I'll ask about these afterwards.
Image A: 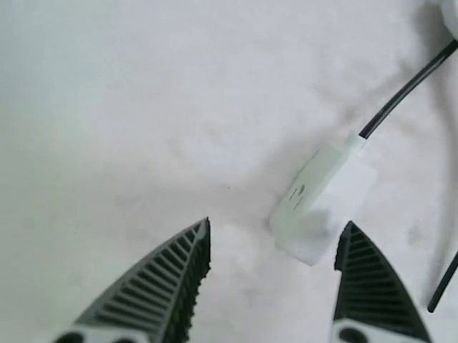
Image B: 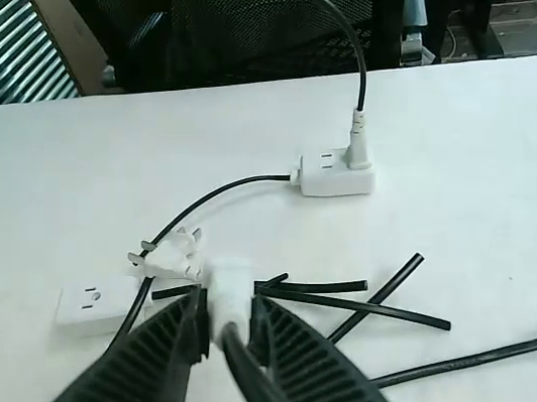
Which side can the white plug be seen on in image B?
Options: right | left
left
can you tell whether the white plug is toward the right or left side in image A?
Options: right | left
right
